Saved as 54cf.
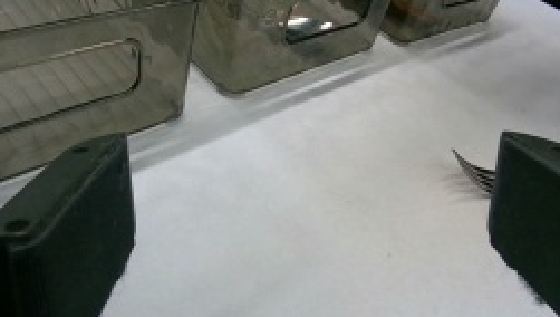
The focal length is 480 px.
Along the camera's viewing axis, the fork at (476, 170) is 30 cm out.
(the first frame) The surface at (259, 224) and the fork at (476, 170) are 15 cm apart.
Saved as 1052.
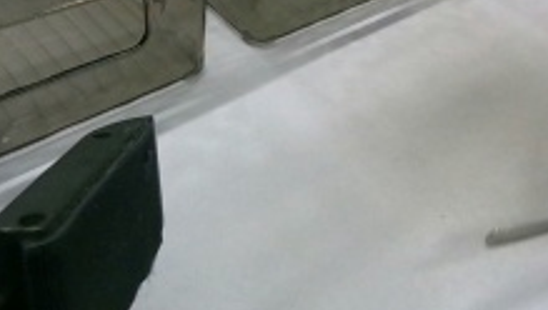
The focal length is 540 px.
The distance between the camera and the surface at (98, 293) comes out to 8 cm.
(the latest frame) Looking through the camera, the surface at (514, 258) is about 22 cm away.
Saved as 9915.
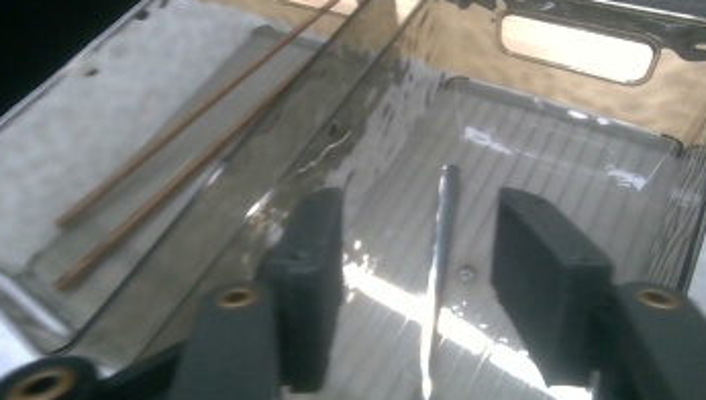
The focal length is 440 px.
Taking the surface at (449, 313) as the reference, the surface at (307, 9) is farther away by 12 cm.
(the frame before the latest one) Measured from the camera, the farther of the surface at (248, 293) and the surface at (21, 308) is the surface at (248, 293).
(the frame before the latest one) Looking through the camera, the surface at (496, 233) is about 23 cm away.
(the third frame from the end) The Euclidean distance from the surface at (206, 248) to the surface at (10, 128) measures 10 cm.
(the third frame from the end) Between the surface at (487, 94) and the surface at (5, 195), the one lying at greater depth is the surface at (487, 94).
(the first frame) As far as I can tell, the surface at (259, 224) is 24 cm from the camera.
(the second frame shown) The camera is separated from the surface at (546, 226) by 23 cm.
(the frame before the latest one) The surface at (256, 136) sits 25 cm from the camera.
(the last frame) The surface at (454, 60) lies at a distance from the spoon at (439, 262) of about 14 cm.
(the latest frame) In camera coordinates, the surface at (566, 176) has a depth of 25 cm.
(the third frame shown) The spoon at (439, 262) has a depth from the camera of 24 cm.
